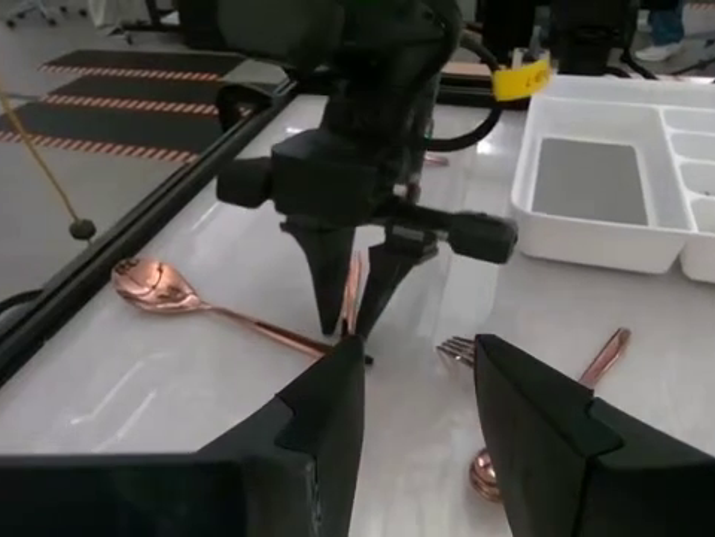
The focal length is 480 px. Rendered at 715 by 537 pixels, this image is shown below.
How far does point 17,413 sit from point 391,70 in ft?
0.964

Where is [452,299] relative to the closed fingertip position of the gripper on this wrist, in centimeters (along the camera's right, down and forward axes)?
(5.3, 0.2, 24.0)

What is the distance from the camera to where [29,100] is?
3.191m

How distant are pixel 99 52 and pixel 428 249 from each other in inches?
178.39

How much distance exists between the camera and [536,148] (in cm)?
50.1

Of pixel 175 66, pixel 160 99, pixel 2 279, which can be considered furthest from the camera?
pixel 175 66

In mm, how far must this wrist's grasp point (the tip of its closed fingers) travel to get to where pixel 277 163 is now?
170

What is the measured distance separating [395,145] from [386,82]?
0.032m

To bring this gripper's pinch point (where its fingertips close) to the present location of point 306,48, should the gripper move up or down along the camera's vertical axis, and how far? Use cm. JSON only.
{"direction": "up", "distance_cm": 11.1}

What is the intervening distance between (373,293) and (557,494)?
0.774 ft

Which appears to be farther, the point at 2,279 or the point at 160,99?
the point at 160,99

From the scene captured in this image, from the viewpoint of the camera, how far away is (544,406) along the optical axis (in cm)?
7.1

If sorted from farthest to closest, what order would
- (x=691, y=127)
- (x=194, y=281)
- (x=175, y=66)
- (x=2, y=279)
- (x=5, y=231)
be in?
1. (x=175, y=66)
2. (x=5, y=231)
3. (x=2, y=279)
4. (x=691, y=127)
5. (x=194, y=281)

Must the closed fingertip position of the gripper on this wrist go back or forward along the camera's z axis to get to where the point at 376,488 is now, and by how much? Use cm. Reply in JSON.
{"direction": "forward", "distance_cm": 13.8}

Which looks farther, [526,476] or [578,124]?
[578,124]

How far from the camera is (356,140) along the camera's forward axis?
25.6 centimetres

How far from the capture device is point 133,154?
8.245 ft

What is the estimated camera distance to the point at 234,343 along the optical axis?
330 mm

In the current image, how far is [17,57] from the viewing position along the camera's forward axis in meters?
3.922

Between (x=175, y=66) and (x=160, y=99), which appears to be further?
(x=175, y=66)

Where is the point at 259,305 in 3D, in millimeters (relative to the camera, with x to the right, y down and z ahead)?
(-71, 27, 357)

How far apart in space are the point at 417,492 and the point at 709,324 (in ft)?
0.763

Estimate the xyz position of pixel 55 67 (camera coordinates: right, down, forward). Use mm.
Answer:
(-2225, -1481, 3679)

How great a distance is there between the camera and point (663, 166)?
0.406 m

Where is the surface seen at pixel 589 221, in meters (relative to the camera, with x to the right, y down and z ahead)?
(0.160, -0.032, 0.325)

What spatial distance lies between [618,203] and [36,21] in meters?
5.949

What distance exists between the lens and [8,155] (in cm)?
261.1
